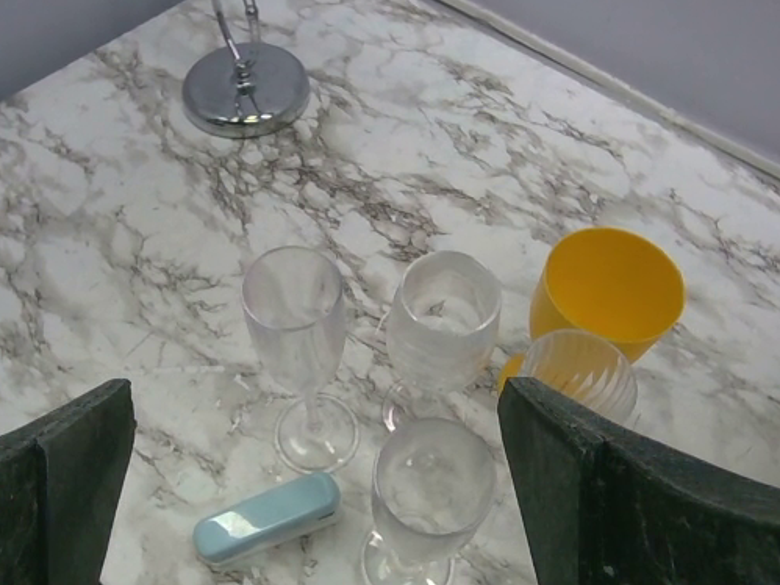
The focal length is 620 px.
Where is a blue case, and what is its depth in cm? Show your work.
Position in the image: (302, 506)
Endpoints: (196, 548), (338, 491)
Size in the image = √((338 - 196)² + (548 - 491)²) = 153 px
Physical size ≈ 10.4 cm
Distance from the camera = focal length × physical size / size in the image = 620 × 10.4 / 153 = 42.1 cm
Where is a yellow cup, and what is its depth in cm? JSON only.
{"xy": [611, 285], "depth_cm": 39.9}
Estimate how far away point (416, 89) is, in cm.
71.1
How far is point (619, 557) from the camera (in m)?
0.088
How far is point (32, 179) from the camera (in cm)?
65.1
